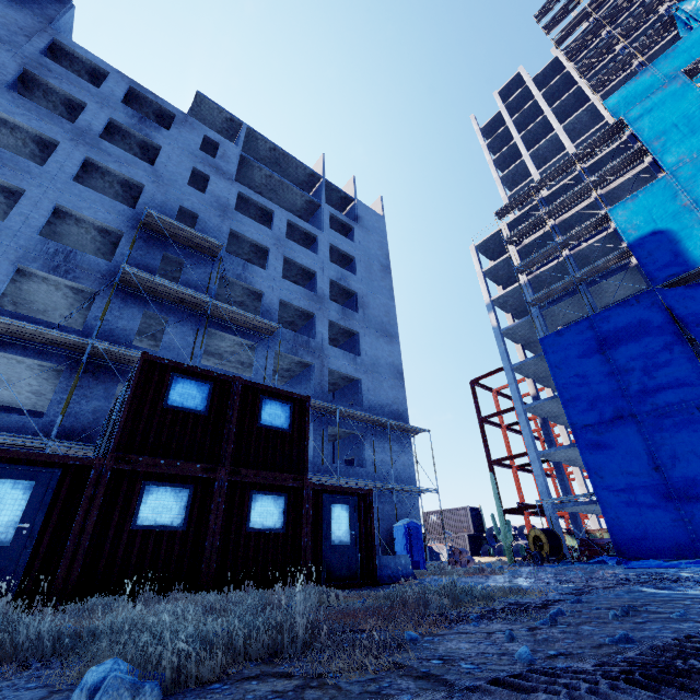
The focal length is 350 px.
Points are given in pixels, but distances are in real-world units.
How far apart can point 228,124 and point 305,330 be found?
62.4 feet

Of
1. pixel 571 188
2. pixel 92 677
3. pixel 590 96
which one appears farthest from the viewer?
pixel 590 96

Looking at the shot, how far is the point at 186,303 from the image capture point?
18156mm

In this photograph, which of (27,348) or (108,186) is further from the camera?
(108,186)

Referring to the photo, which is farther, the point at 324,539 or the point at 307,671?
the point at 324,539

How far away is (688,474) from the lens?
1983 centimetres

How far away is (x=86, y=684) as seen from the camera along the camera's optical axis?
210 centimetres

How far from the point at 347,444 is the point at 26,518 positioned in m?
19.6

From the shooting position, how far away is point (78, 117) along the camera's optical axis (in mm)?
21312

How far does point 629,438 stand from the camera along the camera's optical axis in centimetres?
2242

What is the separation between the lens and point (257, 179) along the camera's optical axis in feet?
96.4

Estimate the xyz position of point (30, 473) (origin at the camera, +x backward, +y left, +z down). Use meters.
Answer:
(-6.50, 5.94, 2.29)

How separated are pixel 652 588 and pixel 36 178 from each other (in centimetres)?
2720

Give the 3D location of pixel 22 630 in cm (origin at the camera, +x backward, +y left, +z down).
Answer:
(-317, 297, 254)

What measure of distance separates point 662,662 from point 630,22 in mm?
56643

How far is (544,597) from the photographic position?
623cm

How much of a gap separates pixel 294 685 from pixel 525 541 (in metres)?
38.4

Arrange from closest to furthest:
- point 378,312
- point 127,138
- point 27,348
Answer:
1. point 27,348
2. point 127,138
3. point 378,312

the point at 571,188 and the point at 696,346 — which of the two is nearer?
the point at 696,346

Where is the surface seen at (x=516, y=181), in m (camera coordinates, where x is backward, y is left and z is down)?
(-46.88, -22.34, -22.63)

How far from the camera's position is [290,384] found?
2561 cm

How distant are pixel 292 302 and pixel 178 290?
26.3 ft

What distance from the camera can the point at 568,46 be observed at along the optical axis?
4425cm
